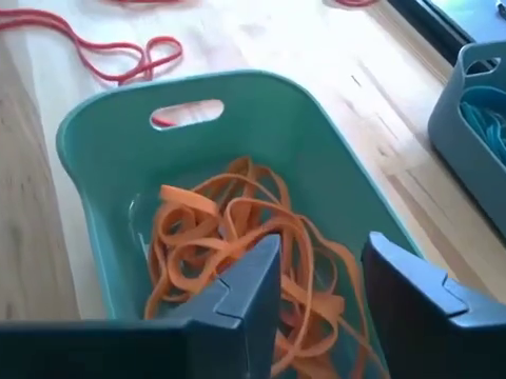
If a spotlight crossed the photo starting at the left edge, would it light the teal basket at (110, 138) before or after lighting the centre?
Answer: before
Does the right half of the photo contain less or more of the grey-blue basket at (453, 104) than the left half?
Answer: more
